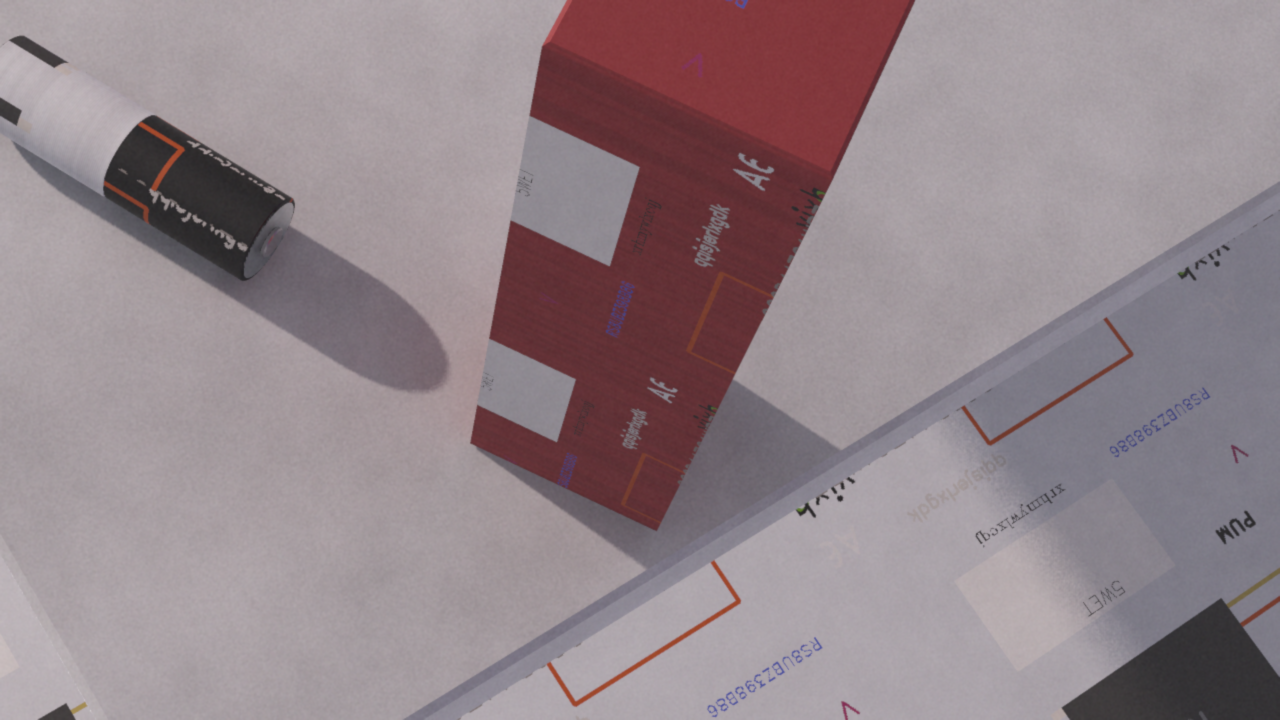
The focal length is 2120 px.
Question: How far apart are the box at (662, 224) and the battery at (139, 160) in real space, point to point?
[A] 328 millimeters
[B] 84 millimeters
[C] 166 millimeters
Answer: C

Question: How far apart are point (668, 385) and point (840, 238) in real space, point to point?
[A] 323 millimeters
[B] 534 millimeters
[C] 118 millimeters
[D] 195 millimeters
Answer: C

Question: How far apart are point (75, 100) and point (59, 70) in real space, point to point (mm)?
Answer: 9 millimeters

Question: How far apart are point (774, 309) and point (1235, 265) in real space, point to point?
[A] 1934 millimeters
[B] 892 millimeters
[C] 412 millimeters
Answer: B

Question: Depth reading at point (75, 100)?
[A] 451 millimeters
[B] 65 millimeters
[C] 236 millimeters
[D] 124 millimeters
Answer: A

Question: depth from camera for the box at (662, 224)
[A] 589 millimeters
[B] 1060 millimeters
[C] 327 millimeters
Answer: C

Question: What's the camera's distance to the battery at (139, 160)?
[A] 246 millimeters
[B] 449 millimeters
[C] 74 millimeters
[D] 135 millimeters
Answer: B

